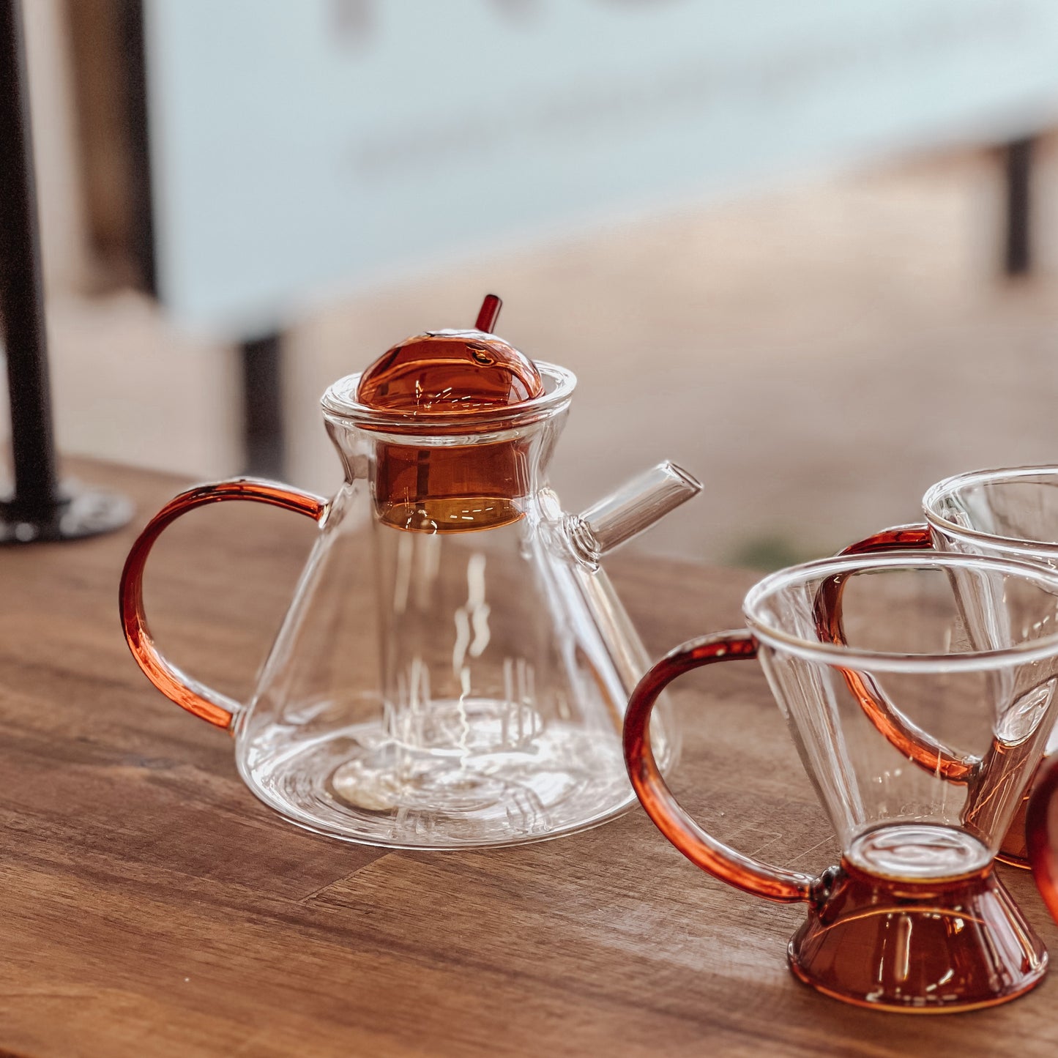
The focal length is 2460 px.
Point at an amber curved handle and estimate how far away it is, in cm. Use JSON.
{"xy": [665, 796], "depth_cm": 61.6}
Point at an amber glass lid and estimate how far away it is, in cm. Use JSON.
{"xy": [452, 373], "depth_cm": 69.1}
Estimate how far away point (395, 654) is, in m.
0.814
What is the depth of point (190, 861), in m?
0.695
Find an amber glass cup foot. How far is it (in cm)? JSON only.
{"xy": [917, 944], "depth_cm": 60.7}
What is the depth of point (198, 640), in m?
0.878
